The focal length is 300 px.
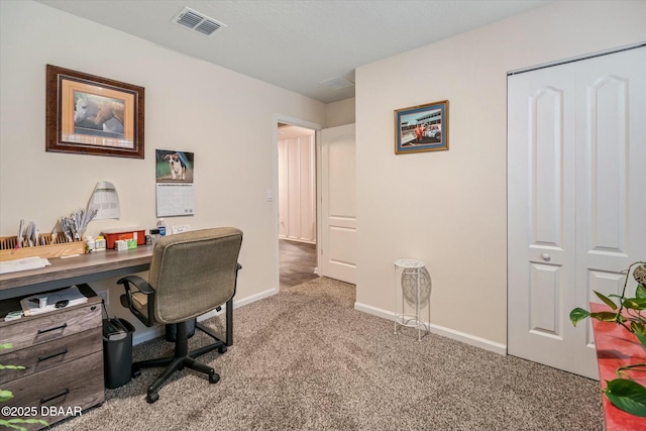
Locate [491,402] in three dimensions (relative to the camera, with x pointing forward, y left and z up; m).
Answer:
(1.80, -1.01, -1.12)

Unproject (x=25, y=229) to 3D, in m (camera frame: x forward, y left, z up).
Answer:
(1.97, 1.95, -0.09)

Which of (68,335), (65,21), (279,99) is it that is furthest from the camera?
(279,99)

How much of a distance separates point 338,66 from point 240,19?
3.72 feet

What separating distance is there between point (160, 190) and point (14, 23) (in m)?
1.37

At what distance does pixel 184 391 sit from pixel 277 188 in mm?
2334

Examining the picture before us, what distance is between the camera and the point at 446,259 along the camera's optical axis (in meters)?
2.62

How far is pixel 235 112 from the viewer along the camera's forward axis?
322cm

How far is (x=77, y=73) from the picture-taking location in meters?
2.17

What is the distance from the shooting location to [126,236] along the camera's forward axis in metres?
2.33

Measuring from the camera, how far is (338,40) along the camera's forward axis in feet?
8.38

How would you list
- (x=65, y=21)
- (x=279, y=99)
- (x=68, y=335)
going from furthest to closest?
(x=279, y=99) → (x=65, y=21) → (x=68, y=335)

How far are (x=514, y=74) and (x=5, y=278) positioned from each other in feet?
11.2

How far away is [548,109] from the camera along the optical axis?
2115 millimetres

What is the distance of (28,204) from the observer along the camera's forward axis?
2.01 meters

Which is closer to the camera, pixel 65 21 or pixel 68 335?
pixel 68 335

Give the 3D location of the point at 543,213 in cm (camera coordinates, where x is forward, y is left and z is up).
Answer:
(217, -160, 1)

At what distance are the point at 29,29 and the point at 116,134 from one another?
77 centimetres

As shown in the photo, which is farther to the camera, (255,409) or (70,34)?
(70,34)

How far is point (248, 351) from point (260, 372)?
32 cm

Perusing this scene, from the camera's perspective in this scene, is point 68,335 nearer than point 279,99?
Yes

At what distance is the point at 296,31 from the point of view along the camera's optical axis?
2404 millimetres

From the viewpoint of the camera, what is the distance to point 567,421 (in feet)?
5.41
